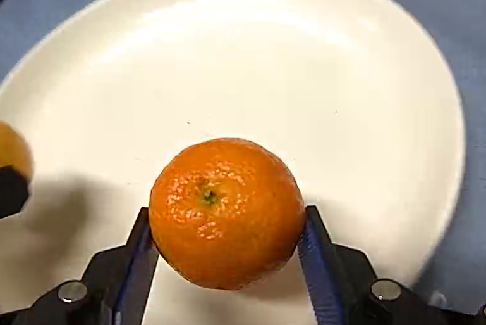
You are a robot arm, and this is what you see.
the orange at [224, 203] measured width: 44 millimetres
depth reading for the orange at [224, 203]: 96 millimetres
